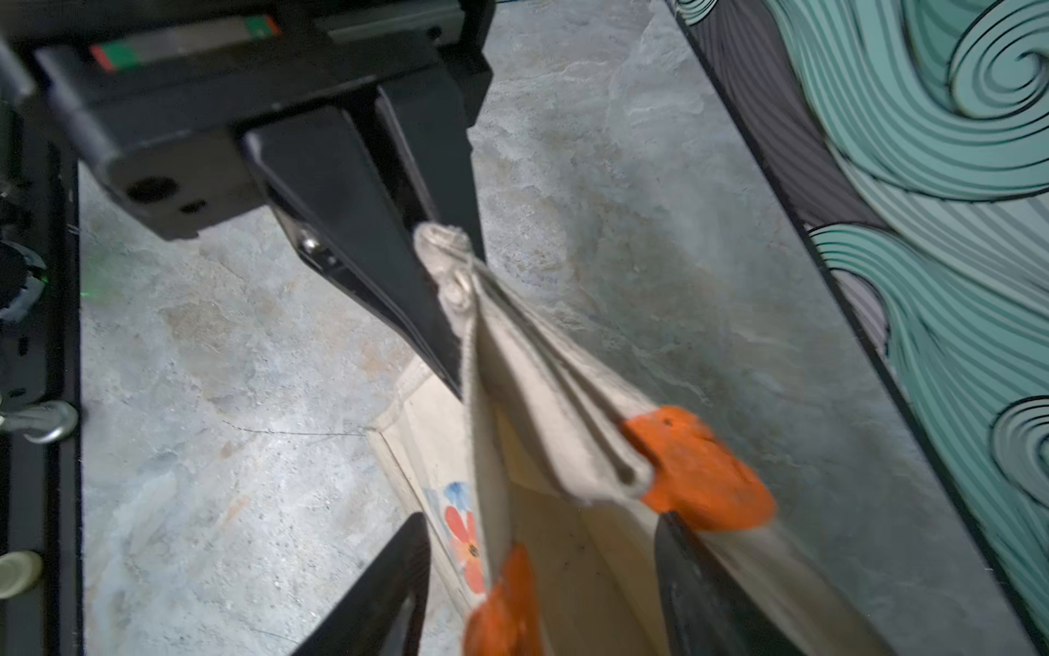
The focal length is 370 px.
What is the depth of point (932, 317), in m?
0.376
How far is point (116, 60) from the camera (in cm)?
6.5
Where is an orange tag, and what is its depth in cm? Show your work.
Pixel: (705, 486)
Edge pixels: (656, 511), (723, 445)
Size in pixels = sqrt((723 - 656)^2 + (511 - 445)^2) = 94 px
Actual size ≈ 2.2 cm
Depth = focal length * actual size / size in pixels = 370 * 2.2 / 94 = 8.7 cm
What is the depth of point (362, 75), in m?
0.082
